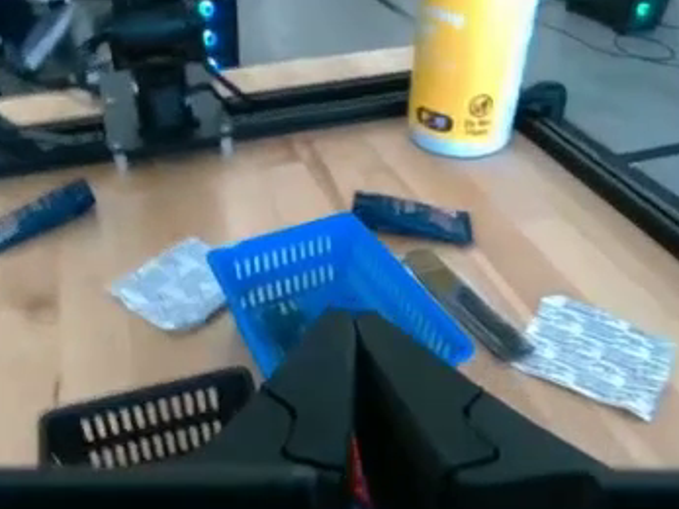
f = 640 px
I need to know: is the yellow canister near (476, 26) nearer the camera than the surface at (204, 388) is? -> no
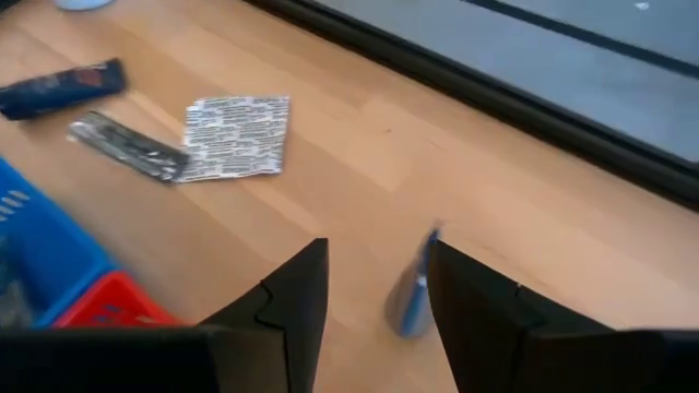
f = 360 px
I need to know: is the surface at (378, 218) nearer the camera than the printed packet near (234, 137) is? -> yes
